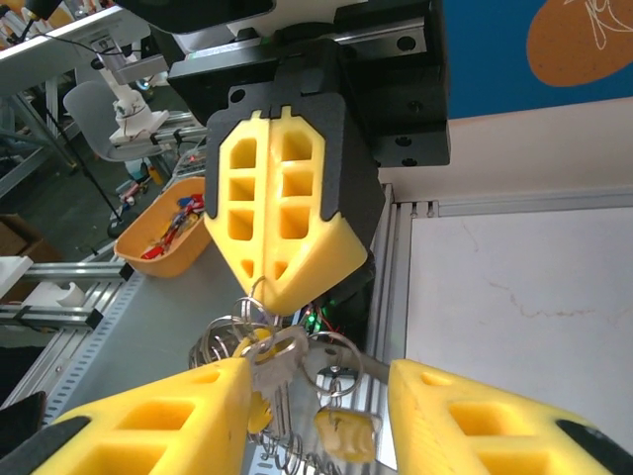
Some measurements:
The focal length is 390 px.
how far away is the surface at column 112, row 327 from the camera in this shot 69.2 centimeters
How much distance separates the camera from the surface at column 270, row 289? 12.3 centimeters
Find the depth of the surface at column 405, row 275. 61.1 centimeters
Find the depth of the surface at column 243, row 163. 13.4 centimeters
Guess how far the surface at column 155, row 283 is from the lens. 74.5 centimeters
